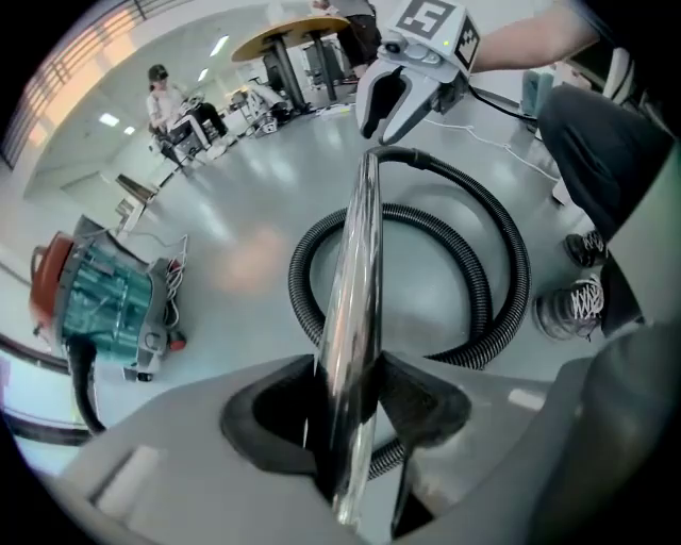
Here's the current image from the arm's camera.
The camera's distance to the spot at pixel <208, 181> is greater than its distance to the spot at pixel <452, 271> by 20.7 inches.
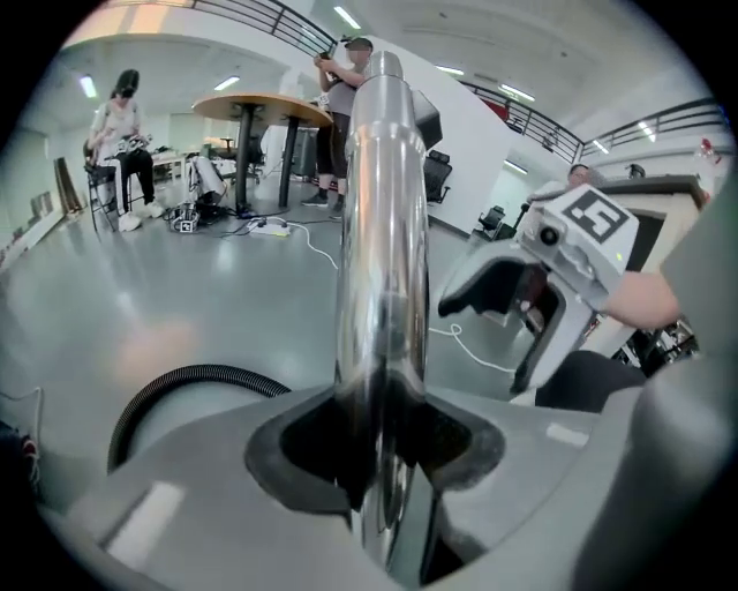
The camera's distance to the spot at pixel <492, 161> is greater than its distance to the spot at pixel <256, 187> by 12.2 inches.
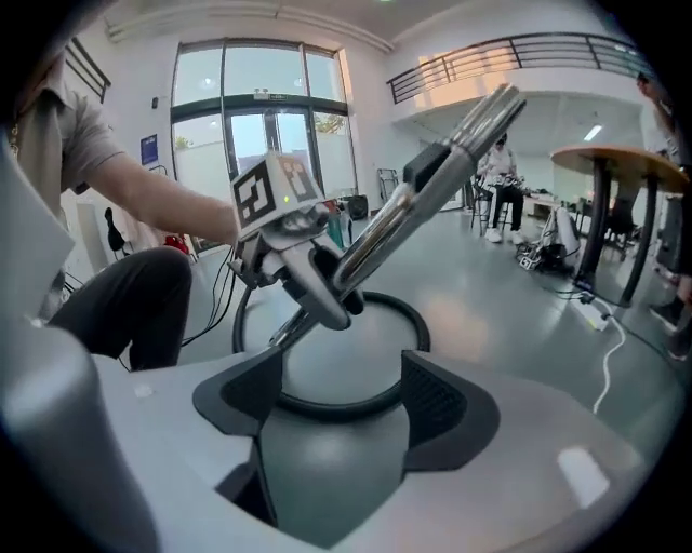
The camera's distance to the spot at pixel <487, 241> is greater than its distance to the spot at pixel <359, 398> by 35.4 inches.
